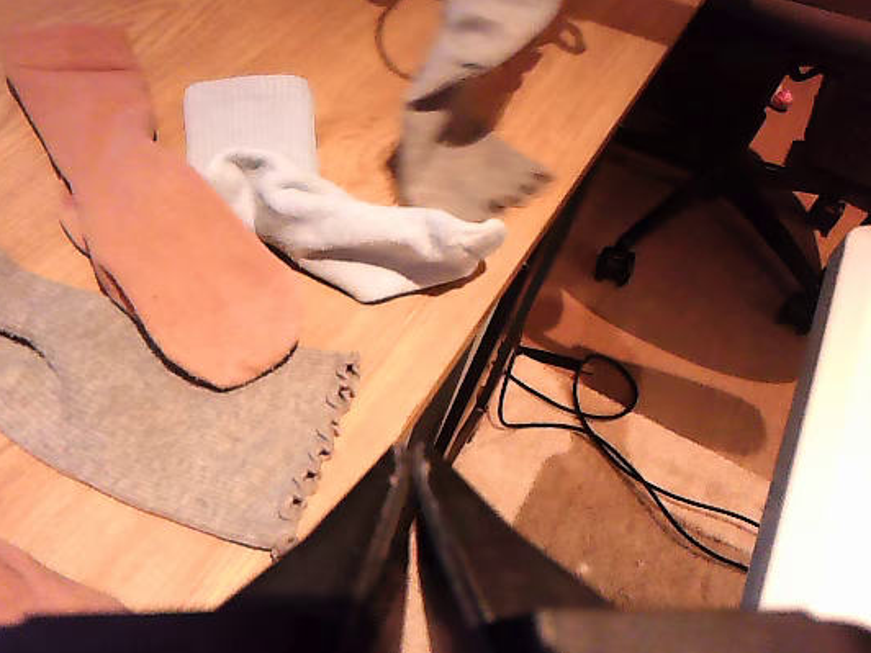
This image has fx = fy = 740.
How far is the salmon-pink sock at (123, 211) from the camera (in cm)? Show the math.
Actual size ≈ 5.4 cm
Edges: (84, 239), (189, 166)
Size in pixels = √((189 - 84)² + (239 - 166)²) = 128 px
Depth = focal length · actual size / size in pixels = 740 · 5.4 / 128 = 31.2 cm
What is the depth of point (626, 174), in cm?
171.7
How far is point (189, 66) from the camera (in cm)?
44.4
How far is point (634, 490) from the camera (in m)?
1.162
